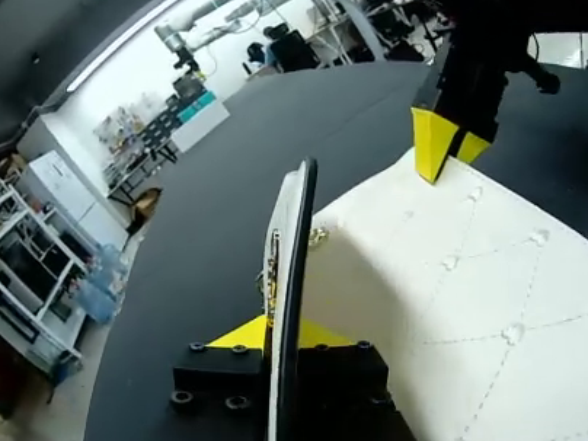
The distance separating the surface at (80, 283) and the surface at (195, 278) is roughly 11 ft.
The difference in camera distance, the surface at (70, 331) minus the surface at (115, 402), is 8 ft.
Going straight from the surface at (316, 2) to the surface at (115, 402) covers 19 ft.
